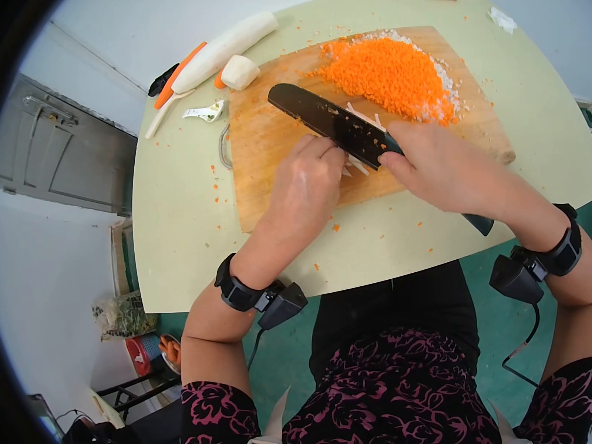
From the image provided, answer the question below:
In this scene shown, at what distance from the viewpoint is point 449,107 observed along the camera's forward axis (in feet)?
0.695

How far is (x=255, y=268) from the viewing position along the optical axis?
0.722 ft

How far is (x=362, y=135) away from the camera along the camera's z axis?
0.197 metres

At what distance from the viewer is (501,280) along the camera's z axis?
12.4 centimetres

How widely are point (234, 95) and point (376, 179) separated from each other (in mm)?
269

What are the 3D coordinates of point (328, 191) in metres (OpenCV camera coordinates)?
(0.027, -0.026, 0.192)

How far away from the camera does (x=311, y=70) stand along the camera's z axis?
28.7 centimetres

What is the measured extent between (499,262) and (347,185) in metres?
0.180

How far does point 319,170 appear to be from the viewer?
182 mm

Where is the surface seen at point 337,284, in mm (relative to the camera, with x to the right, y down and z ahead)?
(48, 74, 260)

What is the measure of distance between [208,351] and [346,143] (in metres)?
0.285

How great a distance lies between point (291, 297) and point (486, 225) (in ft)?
0.692

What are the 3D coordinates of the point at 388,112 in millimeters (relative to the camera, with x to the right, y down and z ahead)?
(111, -138, 243)

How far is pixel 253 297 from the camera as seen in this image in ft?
0.762

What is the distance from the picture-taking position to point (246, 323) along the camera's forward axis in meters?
0.252

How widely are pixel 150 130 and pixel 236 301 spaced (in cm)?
42.6

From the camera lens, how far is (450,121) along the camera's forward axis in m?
0.215
